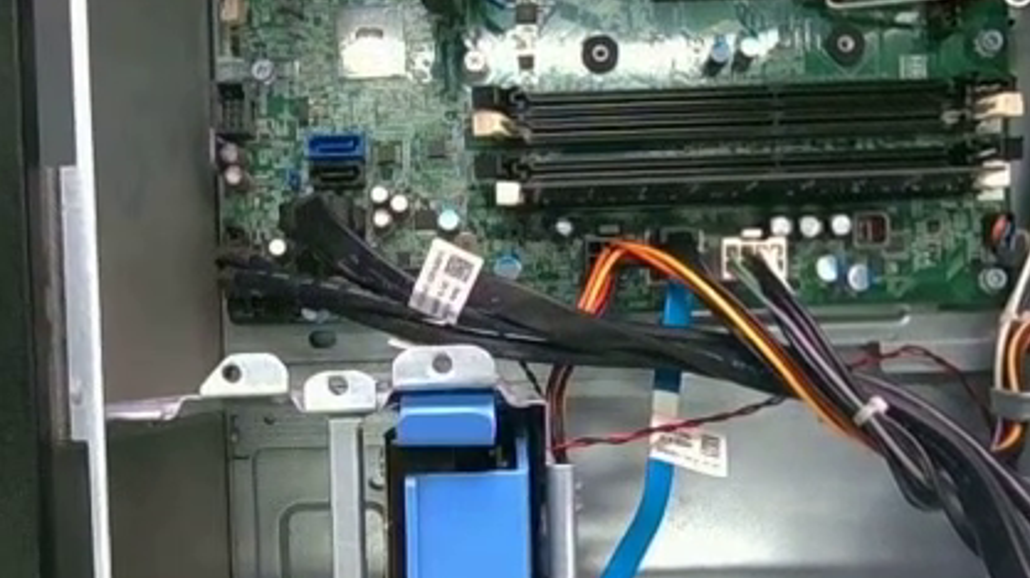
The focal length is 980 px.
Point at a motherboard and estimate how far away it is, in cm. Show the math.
Position in the image: (529, 20)
Opposite edges: (216, 46), (1009, 46)
Size in pixels = 1009 − 216 = 793 px
True size ≈ 24.6 cm
Depth = focal length × true size ÷ size in pixels = 980 × 24.6 ÷ 793 = 30.4 cm
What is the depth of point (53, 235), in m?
0.16
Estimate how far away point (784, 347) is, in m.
0.25
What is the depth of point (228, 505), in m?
0.33
